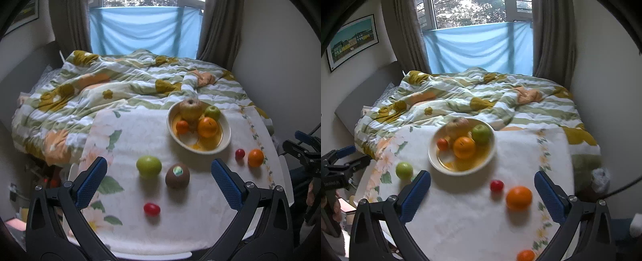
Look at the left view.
- will need to grip the little mandarin at x=182, y=127, how wide is it
I need it in inches. Leave out the unit.
= 1.5
- Which is closer: the small red tomato at x=152, y=208, the cream bowl at x=226, y=138?
= small red tomato
- Is the rumpled floral duvet at x=120, y=86 or is the little mandarin at x=182, y=127 the farther one from the camera?
= rumpled floral duvet
